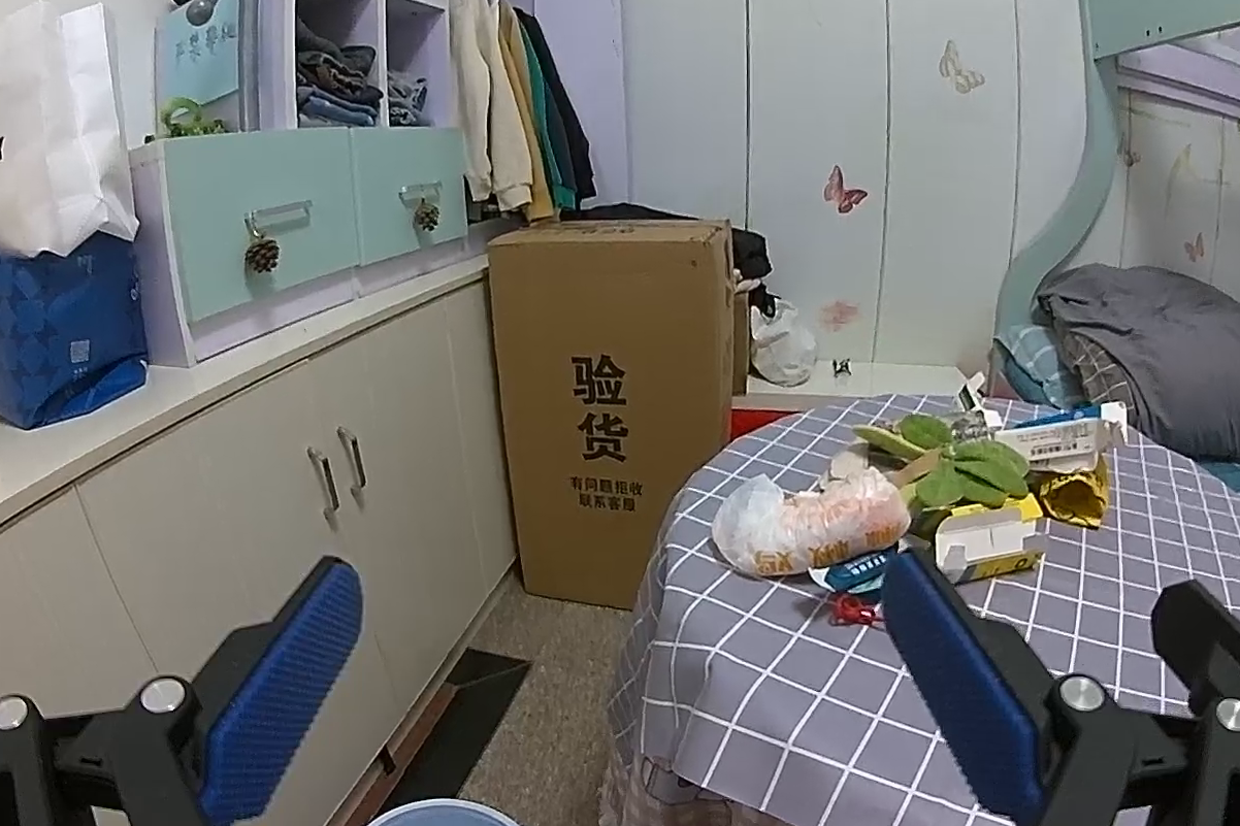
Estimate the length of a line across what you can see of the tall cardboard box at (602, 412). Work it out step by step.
Real size ≈ 46.3 cm
Endpoints: (503, 416), (729, 407)
Apparent size = √((729 - 503)² + (416 - 407)²) = 226 px
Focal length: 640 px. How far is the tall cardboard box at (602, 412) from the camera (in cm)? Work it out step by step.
Distance from the camera = focal length · real size / apparent size = 640 · 46.3 / 226 = 131.1 cm
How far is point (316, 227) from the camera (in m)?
0.88
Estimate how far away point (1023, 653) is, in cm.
7.2
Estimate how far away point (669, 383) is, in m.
1.20
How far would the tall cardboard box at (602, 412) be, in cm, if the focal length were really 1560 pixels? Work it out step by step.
Distance from the camera = focal length · real size / apparent size = 1560 · 46.3 / 226 = 319.6 cm
